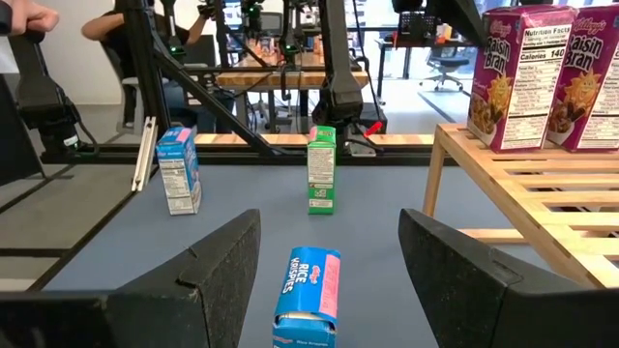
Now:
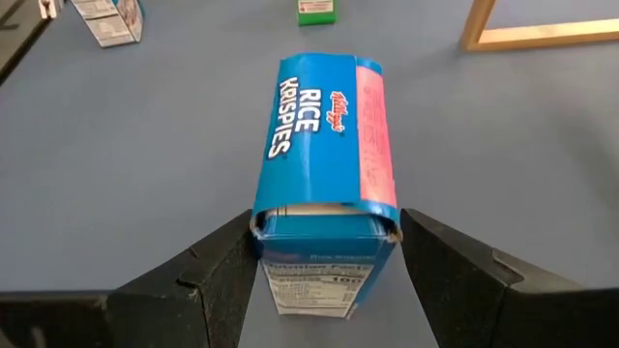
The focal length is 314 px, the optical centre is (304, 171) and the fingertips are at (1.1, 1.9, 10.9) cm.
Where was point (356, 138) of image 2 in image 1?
[321, 287]
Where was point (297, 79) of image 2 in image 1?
[299, 258]
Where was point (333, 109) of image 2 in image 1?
[313, 273]
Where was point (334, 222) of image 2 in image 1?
[308, 323]
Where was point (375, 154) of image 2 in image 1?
[329, 294]
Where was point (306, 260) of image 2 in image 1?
[295, 343]
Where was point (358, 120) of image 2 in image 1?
[323, 279]
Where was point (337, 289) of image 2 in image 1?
out of view
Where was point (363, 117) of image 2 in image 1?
[326, 278]
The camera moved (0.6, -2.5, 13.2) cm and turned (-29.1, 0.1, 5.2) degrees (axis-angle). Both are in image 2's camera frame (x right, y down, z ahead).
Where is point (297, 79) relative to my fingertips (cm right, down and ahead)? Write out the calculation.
Match in image 1: (299, 258)
Lens distortion: small, but the shift is too small to rely on once the turn is undone
Estimated depth: about 10.4 cm
Right of the camera = (x - centre x) * depth / focal length = (297 - 304) * 10.4 / 314 = -0.2 cm
Down from the camera = (y - centre y) * depth / focal length = (79 - 171) * 10.4 / 314 = -3.0 cm
From the fingertips = (right, down, depth) - fingertips = (-0.2, -3.0, 10.4) - (1.1, 1.9, 10.9) = (-1.3, -4.9, -0.5) cm
Between the fingers? no
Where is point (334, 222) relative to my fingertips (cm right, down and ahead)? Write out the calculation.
Match in image 1: (308, 323)
Lens distortion: small
With the camera's turn undone = (308, 323) rotated by (29.1, -0.1, -5.2) degrees = (313, 152)
Disparity in y = 152 - 222 = -70 px
Pixels from centre = 152 - 171 = -19 px
Depth = (focal length * move down - pixels from centre * move ahead) / disparity = (314 * (-2.5) - (-19) * 13.2) / (-70) = (-785 - (-250.8)) / (-70) = -534.2 / (-70) = 7.6 cm
Right of the camera = (x - centre x) * depth / focal length = (334 - 304) * 7.6 / 314 = 0.7 cm
Down from the camera = (y - centre y) * depth / focal length = (222 - 171) * 7.6 / 314 = 1.2 cm
From the fingertips = (right, down, depth) - fingertips = (0.7, 1.2, 7.6) - (1.1, 1.9, 10.9) = (-0.4, -0.7, -3.3) cm
Between the fingers? maybe
